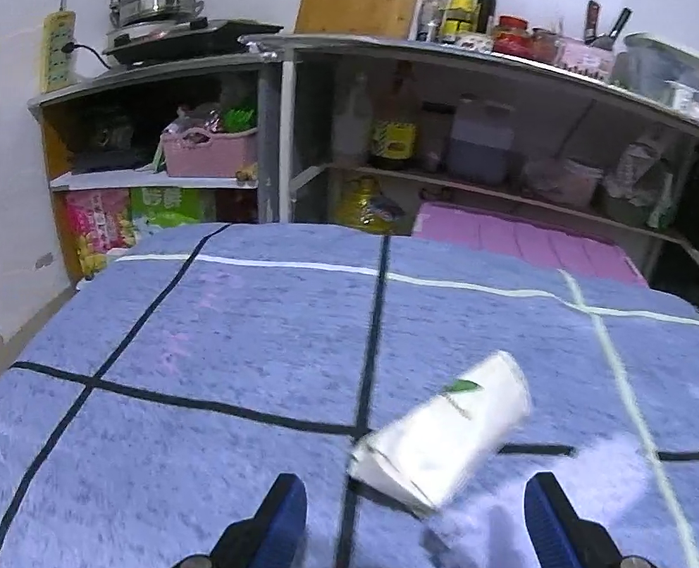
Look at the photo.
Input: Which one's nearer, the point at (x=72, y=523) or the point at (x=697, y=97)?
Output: The point at (x=72, y=523).
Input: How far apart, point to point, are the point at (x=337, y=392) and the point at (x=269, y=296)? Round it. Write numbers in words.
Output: Eleven centimetres.
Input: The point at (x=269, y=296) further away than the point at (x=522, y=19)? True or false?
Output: False.
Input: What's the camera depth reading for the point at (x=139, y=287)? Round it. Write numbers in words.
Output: Thirty-two centimetres.
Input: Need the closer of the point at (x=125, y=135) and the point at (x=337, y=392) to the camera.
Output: The point at (x=337, y=392).
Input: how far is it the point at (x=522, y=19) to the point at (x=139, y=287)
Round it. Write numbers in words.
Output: One hundred twelve centimetres.
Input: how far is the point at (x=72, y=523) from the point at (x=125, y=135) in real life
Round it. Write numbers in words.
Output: One hundred eight centimetres.
